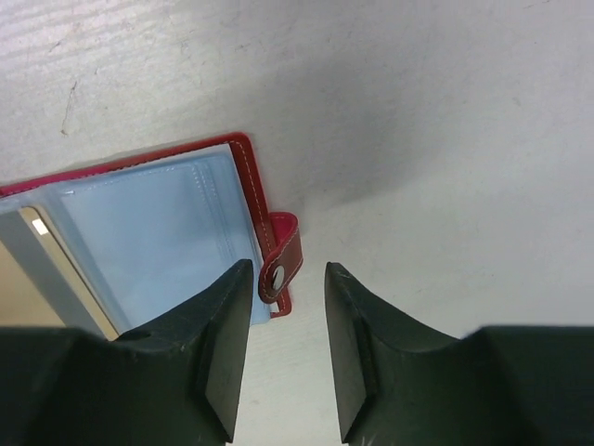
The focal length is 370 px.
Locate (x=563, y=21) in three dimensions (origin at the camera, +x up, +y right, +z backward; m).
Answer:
(0.084, 0.114, -0.153)

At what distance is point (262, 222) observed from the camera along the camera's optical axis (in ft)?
0.57

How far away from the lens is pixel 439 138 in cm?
17.0

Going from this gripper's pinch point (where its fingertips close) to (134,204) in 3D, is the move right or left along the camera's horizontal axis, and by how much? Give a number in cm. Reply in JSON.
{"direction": "left", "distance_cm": 6.8}

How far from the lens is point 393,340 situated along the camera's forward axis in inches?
2.74

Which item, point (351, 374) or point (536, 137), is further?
point (536, 137)

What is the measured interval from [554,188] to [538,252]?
0.04m

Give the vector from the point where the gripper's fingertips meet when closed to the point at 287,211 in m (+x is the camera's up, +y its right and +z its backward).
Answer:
(0.024, -0.001, -0.026)

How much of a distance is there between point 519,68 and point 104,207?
0.631 ft

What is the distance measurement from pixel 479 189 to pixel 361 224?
6.4 centimetres

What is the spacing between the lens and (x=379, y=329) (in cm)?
7.8

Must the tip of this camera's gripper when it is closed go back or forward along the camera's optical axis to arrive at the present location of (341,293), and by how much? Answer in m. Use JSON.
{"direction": "back", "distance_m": 0.044}

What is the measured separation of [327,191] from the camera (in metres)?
0.17

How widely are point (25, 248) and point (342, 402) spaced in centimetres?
15.2

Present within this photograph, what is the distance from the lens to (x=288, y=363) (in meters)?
0.23

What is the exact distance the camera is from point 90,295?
17.9 centimetres

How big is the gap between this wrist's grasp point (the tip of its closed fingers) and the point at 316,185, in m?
0.04

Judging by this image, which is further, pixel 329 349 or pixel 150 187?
pixel 329 349

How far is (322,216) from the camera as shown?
0.18 meters

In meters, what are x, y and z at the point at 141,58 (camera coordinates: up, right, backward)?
(0.060, -0.056, -0.133)

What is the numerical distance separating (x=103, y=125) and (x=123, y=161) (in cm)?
1.6

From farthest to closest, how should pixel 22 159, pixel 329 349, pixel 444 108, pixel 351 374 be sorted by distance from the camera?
pixel 329 349 → pixel 444 108 → pixel 22 159 → pixel 351 374

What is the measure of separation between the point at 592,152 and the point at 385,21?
0.14 meters

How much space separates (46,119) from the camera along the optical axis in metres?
0.14

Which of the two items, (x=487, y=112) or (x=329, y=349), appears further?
(x=329, y=349)

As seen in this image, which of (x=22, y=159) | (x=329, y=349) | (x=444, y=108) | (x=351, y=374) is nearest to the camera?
(x=351, y=374)

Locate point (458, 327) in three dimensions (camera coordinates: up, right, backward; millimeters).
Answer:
(-70, 109, -241)
